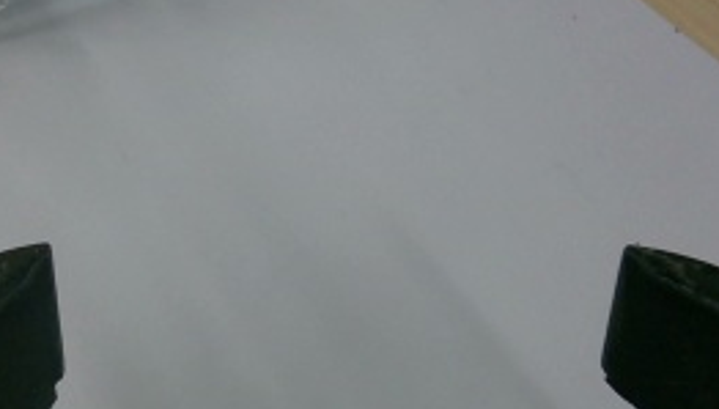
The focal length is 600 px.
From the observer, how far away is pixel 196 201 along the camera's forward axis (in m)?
0.23

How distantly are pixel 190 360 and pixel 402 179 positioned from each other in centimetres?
11.5

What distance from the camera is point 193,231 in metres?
0.22

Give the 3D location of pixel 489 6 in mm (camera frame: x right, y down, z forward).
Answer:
(67, -103, 330)

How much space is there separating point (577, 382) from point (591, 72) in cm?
16.4

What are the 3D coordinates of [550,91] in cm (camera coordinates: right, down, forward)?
(9.0, -5.4, 30.4)

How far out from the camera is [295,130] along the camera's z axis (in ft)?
0.84

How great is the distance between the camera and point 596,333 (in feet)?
0.78

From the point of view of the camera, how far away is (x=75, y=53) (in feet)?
0.83

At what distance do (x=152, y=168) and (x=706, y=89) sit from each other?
27.8 centimetres

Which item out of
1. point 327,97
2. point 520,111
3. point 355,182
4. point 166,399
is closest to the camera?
point 166,399

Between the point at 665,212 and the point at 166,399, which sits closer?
the point at 166,399

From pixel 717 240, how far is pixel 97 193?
0.26m

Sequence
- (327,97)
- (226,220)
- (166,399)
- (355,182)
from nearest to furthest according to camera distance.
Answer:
1. (166,399)
2. (226,220)
3. (355,182)
4. (327,97)

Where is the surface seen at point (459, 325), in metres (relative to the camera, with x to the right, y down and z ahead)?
(0.036, 0.045, 0.226)

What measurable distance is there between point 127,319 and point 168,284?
19 mm

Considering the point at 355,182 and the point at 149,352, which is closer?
the point at 149,352

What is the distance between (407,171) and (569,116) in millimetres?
92

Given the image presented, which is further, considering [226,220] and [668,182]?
[668,182]

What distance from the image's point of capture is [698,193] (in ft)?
0.95

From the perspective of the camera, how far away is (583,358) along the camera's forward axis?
9.12 inches

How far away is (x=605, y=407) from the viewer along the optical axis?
0.732 feet

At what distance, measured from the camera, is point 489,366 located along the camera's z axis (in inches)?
8.68
